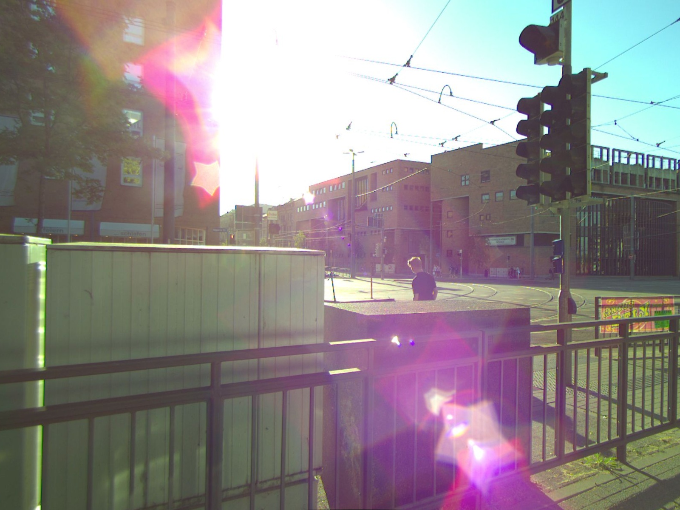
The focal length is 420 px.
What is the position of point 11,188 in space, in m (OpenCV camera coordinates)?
(-14.58, -2.84, 19.28)

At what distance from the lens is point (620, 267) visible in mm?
63190

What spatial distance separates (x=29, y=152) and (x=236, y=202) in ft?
64.9

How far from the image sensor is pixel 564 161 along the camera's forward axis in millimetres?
4587

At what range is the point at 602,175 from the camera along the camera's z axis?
6727 centimetres

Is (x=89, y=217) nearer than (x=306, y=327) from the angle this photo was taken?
No

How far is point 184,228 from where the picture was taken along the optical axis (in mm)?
28308

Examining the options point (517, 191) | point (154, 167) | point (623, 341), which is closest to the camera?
point (517, 191)

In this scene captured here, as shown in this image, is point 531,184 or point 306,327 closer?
point 531,184

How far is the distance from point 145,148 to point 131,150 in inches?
20.9

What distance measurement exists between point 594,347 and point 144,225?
81.7ft

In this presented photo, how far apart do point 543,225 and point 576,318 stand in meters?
55.3

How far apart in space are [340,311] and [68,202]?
15.4m

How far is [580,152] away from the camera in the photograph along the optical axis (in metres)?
4.38

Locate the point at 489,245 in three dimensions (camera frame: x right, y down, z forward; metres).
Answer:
(24.21, -1.55, 66.61)

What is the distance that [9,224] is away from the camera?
23.2m

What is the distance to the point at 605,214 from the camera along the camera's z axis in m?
63.2

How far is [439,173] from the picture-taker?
7512 cm

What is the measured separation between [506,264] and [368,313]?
53443 millimetres

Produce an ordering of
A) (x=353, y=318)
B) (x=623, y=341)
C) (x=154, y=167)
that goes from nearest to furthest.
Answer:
(x=623, y=341), (x=353, y=318), (x=154, y=167)

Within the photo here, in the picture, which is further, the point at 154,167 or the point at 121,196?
the point at 121,196

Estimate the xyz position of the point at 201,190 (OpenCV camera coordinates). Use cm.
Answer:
(-898, -401, 2761)

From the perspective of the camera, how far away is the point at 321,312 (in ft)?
42.1
